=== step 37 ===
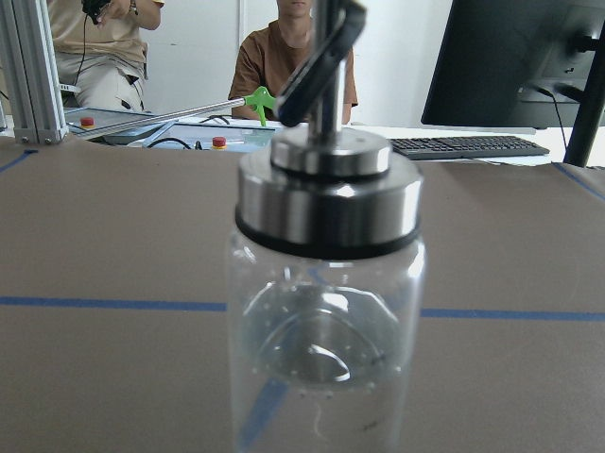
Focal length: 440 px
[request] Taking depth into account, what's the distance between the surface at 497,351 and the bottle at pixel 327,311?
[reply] Just about 9.5 inches.
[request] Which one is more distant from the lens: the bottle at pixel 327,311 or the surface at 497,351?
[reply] The surface at 497,351, by depth.
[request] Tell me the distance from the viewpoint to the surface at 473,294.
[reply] 14.4 inches.
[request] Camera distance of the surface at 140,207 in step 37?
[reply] It's about 19.0 inches away.
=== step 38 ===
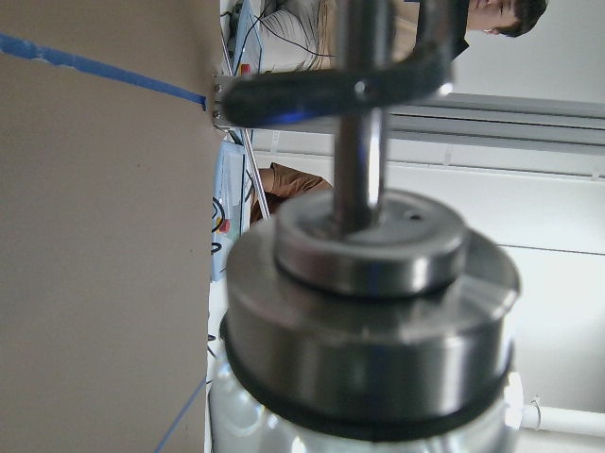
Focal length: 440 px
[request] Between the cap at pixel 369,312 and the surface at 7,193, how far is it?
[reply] It's about 8.6 inches.
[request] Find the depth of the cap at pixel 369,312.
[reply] Somewhere near 5.8 inches.
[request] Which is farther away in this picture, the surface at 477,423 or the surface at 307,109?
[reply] The more distant is the surface at 477,423.
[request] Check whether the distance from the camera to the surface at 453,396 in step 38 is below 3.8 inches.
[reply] no
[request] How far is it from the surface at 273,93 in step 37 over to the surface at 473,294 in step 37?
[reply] Approximately 58.7 inches.
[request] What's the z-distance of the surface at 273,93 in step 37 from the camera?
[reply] 67.6 inches.
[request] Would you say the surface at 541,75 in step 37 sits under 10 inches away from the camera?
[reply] no
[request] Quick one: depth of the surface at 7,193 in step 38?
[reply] Somewhere near 9.7 inches.
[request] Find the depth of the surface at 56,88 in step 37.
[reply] Around 24.5 inches.
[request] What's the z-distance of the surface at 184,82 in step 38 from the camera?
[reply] About 18.8 inches.
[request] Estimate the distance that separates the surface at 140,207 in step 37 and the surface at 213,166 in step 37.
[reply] Estimated: 6.2 inches.
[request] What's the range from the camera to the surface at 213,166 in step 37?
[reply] The camera is 24.3 inches from the surface at 213,166 in step 37.
